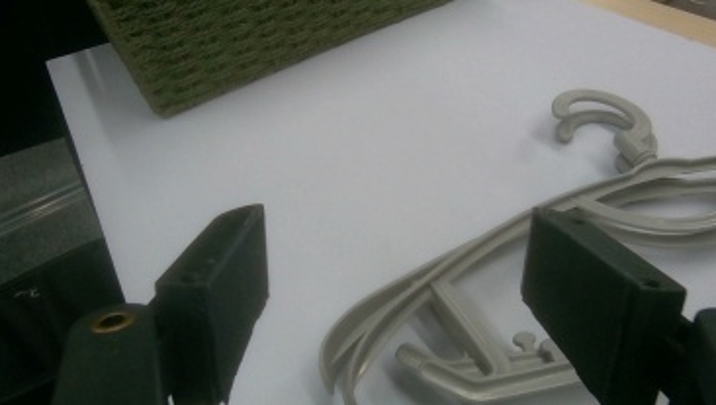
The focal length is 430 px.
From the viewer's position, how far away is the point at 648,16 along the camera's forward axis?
45.0 cm

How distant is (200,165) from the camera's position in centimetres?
32.5

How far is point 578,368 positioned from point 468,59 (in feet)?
1.166

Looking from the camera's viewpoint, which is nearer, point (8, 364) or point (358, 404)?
point (358, 404)

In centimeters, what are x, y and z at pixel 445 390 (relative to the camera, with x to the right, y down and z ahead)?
(3.9, 8.4, 18.9)

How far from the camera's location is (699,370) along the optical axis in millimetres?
61

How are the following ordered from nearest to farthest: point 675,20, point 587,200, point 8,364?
1. point 587,200
2. point 8,364
3. point 675,20

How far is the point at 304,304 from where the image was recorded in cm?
24.0

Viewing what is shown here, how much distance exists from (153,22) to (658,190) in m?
0.369

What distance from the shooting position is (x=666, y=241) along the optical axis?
0.770 feet

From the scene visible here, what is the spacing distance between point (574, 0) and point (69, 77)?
1.736 ft

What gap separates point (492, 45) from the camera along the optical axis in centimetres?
40.3

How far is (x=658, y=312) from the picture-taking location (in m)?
0.068

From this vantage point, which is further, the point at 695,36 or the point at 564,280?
the point at 695,36

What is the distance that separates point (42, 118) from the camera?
1153 millimetres

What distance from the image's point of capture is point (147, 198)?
305mm

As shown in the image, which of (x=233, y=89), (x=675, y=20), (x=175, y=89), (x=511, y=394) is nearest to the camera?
(x=511, y=394)

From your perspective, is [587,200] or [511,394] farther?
[587,200]

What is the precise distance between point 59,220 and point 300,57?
44.06 inches

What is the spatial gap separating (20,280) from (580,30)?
59.0cm

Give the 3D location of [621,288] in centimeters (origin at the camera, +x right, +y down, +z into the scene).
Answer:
(4.4, 1.4, 7.1)

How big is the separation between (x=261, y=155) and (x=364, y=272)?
0.437ft

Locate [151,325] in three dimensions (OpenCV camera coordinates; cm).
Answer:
(-3.2, 1.9, 6.5)
